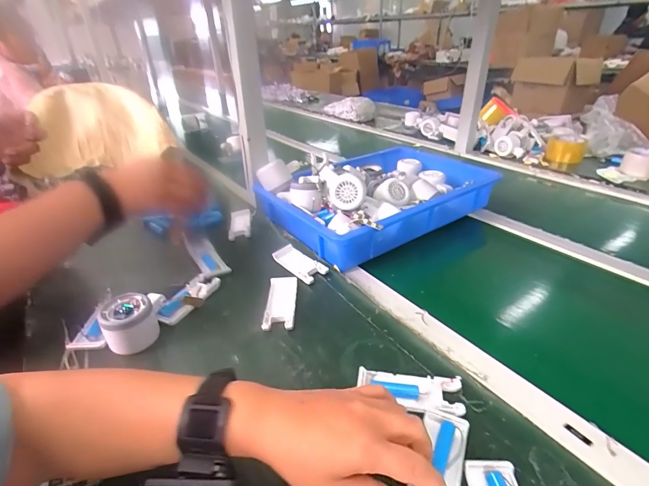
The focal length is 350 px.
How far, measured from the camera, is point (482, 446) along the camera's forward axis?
1.066ft

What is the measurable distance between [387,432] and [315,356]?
0.548ft

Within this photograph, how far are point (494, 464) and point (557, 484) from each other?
0.178 ft

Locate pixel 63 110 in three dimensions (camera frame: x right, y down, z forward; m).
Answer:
(-0.704, -0.356, 0.953)

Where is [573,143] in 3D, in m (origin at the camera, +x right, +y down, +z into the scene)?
(0.689, -0.274, 0.979)

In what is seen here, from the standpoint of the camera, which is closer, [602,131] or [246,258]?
[246,258]

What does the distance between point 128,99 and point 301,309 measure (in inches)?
35.87

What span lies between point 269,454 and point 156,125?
981 mm

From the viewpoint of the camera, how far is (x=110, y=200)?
0.469 metres

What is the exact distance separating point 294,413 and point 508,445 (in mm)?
213

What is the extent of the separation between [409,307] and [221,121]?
1499 mm

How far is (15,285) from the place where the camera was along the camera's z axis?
52.1 centimetres

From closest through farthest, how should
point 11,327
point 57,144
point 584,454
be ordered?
point 584,454, point 11,327, point 57,144

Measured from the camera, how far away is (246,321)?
475 mm

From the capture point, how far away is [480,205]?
2.359ft

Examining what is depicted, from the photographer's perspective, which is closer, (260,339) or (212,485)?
(212,485)

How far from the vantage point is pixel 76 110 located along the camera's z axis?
998 mm

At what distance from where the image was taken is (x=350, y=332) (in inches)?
17.94

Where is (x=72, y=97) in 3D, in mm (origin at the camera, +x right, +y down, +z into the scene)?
(-713, -413, 1003)

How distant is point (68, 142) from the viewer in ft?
3.011

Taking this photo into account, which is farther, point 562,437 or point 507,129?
point 507,129

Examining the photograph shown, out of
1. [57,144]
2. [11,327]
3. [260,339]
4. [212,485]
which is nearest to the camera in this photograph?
[212,485]

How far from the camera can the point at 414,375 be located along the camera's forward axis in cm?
38.5
